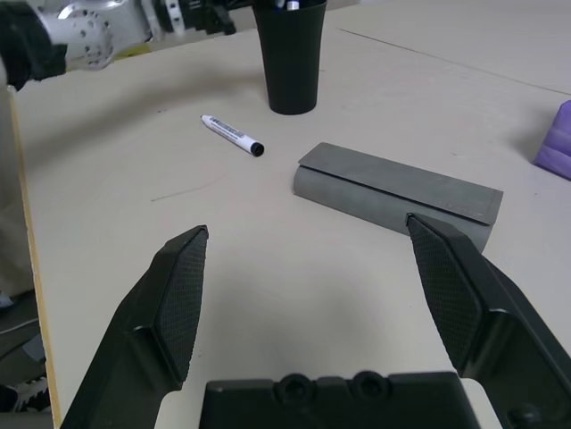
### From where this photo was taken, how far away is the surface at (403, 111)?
I'd estimate 434 millimeters.

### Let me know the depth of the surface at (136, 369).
That's 80 millimeters.

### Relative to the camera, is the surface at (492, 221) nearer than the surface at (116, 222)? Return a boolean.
True

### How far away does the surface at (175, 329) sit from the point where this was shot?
That's 92 millimeters.

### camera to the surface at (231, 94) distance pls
Around 499 millimeters.

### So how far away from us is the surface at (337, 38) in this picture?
It's about 668 millimeters away.

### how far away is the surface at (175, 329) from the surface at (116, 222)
Roughly 247 millimeters in a straight line.

